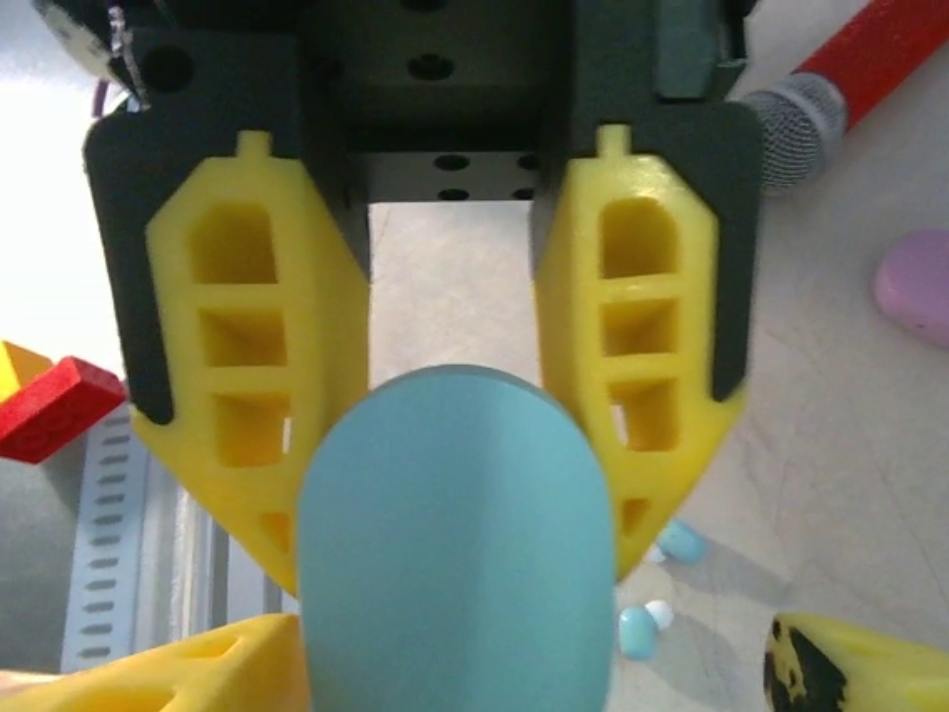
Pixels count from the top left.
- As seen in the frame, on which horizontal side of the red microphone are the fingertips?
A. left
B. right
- A.
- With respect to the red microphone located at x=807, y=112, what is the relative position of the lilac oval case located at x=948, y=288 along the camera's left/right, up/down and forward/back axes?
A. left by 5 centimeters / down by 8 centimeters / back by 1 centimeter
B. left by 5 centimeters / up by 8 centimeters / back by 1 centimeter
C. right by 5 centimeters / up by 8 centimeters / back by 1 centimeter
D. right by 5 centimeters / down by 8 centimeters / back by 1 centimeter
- D.
